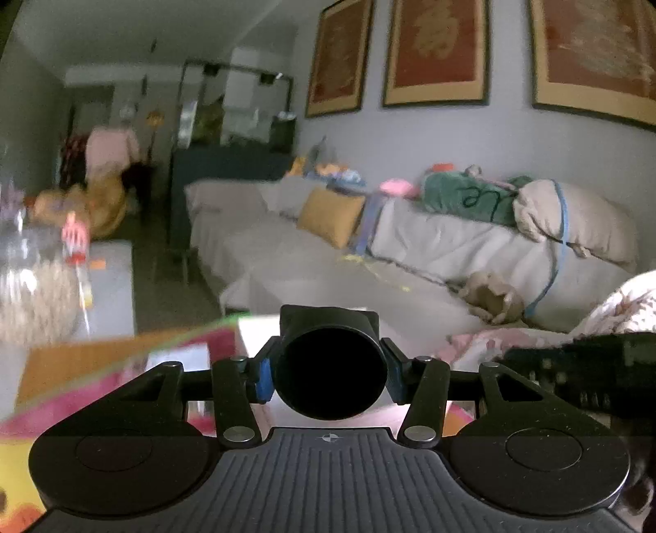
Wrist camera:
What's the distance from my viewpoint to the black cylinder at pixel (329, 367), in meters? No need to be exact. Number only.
0.13
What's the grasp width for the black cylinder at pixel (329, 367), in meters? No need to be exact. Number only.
0.04
